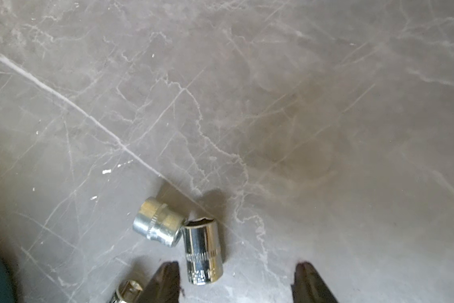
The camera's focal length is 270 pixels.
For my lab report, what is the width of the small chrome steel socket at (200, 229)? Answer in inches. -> 0.7 inches
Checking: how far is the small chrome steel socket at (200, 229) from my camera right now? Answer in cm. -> 13.2 centimetres
